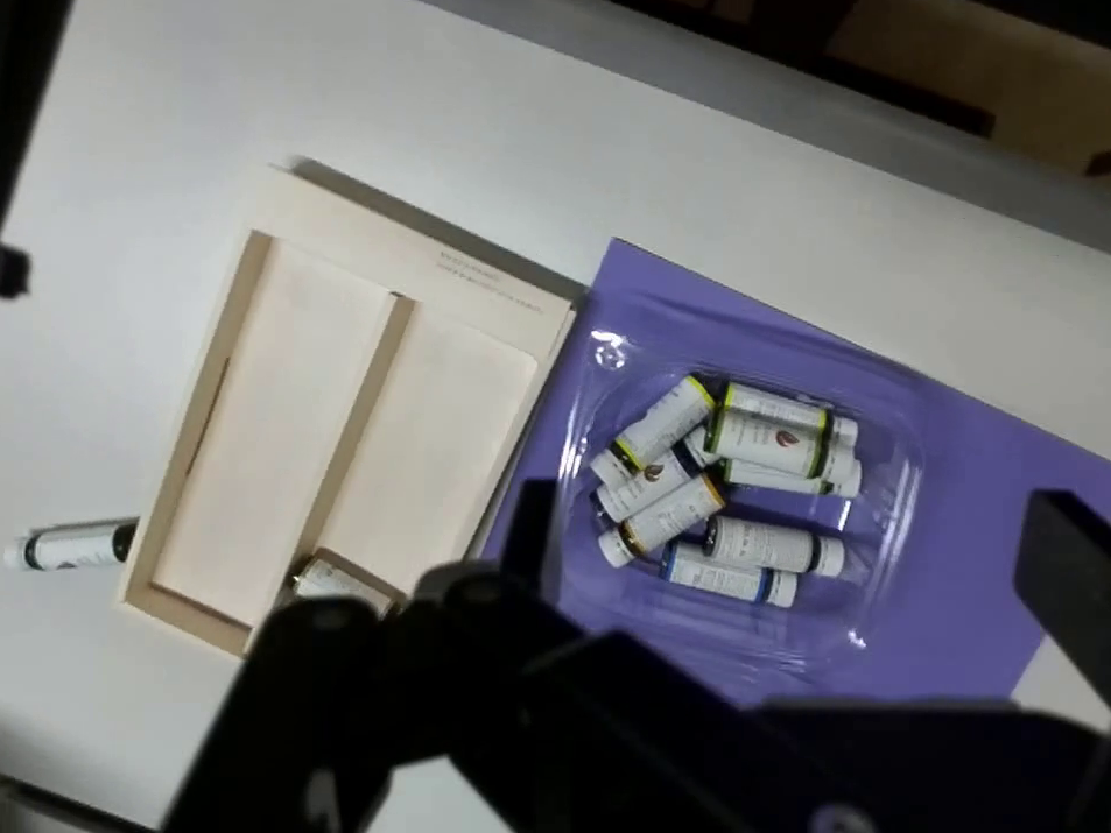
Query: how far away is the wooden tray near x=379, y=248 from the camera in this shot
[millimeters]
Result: It's roughly 464 mm from the lens.
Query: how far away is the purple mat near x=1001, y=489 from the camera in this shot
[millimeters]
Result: It's roughly 502 mm from the lens.
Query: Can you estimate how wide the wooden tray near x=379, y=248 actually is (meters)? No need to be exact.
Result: Looks like 0.19 m.
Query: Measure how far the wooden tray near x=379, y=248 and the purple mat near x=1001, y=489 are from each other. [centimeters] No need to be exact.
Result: It's about 38 cm.
